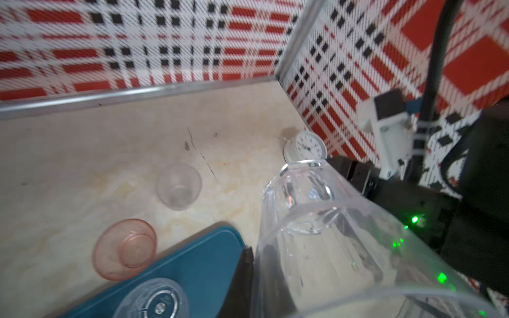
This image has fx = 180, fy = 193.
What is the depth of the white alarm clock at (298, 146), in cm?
52.6
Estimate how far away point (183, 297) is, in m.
0.30
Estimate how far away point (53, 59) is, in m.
0.35
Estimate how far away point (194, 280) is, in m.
0.32
